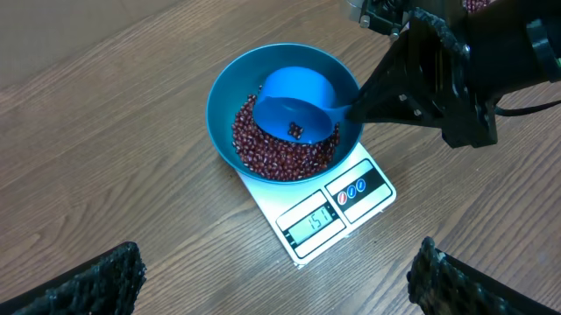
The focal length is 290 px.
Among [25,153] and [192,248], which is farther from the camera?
[25,153]

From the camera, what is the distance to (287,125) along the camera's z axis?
1.061 feet

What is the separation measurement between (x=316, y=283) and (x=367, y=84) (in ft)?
0.758

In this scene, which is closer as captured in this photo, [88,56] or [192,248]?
[192,248]

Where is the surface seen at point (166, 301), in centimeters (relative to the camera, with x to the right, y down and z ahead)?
(-13.4, 16.7, 33.0)

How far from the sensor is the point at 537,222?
1.145 ft

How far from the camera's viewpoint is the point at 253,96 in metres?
0.364

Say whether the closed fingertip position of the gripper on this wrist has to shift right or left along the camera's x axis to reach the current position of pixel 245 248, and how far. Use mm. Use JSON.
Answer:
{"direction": "left", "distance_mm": 43}

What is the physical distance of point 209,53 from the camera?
1.501ft

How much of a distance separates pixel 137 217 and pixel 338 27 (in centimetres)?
41.8

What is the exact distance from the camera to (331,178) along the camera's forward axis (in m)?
0.354

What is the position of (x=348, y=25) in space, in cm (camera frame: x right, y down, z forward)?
(11.0, -22.0, 46.9)

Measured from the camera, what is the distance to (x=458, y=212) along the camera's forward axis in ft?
1.168

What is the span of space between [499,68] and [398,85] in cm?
5.6

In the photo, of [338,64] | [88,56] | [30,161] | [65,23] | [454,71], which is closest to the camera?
[454,71]

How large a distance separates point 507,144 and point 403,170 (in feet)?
0.494

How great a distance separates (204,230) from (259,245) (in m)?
0.072

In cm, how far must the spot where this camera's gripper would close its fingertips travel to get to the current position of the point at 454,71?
14.6

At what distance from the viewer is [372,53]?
0.447 meters

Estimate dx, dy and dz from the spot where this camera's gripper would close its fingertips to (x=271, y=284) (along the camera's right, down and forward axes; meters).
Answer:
(-0.011, 0.115, 0.238)

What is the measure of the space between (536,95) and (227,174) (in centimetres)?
45.9

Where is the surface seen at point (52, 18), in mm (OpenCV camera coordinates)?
(-336, -205, 413)

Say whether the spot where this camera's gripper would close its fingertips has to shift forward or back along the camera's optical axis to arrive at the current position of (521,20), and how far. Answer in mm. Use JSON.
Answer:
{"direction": "forward", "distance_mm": 55}

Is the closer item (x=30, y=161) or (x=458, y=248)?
(x=458, y=248)

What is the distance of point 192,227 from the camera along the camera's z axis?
1.178ft

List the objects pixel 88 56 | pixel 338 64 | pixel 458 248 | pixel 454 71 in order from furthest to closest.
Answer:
pixel 88 56, pixel 458 248, pixel 338 64, pixel 454 71

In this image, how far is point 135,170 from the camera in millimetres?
390
